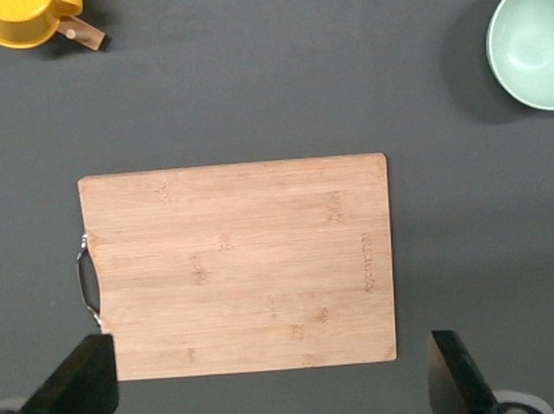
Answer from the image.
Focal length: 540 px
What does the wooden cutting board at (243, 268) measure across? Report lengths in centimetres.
32.4 cm.
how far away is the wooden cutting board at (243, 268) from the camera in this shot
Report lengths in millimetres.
590 mm.
